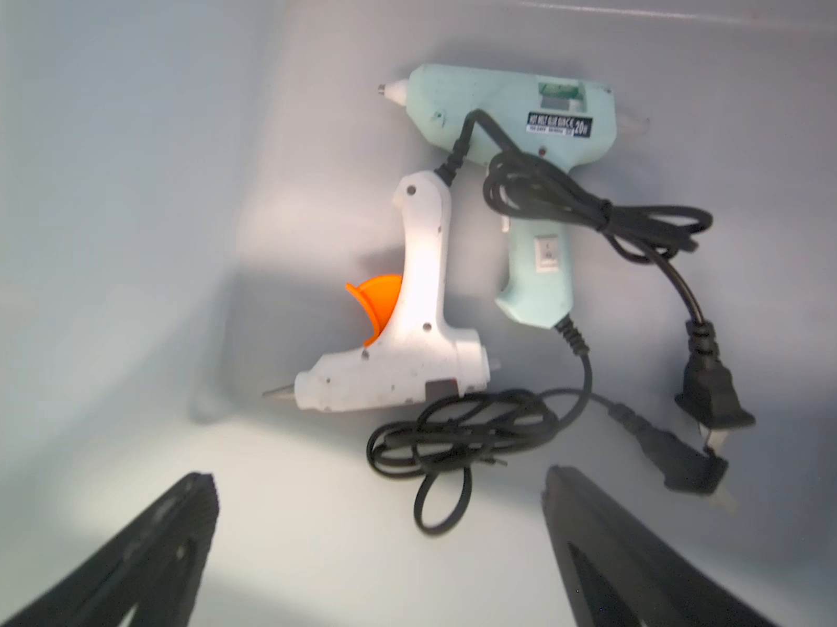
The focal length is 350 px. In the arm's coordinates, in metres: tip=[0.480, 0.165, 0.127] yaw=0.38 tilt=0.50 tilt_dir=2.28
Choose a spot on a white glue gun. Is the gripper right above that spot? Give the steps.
White glue gun: pixel (415, 337)
Where the gripper would land: (413, 408)
Offset right in the image ≈ 0.001 m
Offset up in the image ≈ 0.035 m
Image right, in the arm's axes = (cos(yaw), sin(yaw)) = (cos(0.38), sin(0.38)) = (0.929, 0.371)
Image up, in the arm's axes = (-sin(yaw), cos(yaw)) = (-0.371, 0.929)
Move = offset right × image right + offset up × image up = 0.001 × (0.929, 0.371) + 0.035 × (-0.371, 0.929) = (-0.012, 0.033) m
New position = tip + move = (0.480, 0.165) + (-0.012, 0.033) = (0.468, 0.198) m
Distance to move = √((-0.012)² + 0.033²) = 0.035 m
Lined up (within 0.02 m)? 0.035 ≥ 0.02, so no
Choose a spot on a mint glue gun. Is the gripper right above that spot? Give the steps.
Mint glue gun: pixel (513, 120)
Where the gripper would land: (413, 408)
Offset right in the image ≈ 0.046 m
Offset up in the image ≈ 0.128 m
Image right, in the arm's axes = (cos(yaw), sin(yaw)) = (cos(0.38), sin(0.38)) = (0.929, 0.371)
Image up, in the arm's axes = (-sin(yaw), cos(yaw)) = (-0.371, 0.929)
Move = offset right × image right + offset up × image up = 0.046 × (0.929, 0.371) + 0.128 × (-0.371, 0.929) = (-0.005, 0.136) m
New position = tip + move = (0.480, 0.165) + (-0.005, 0.136) = (0.475, 0.301) m
Distance to move = √((-0.005)² + 0.136²) = 0.136 m
Lined up (within 0.02 m)? 0.136 ≥ 0.02, so no
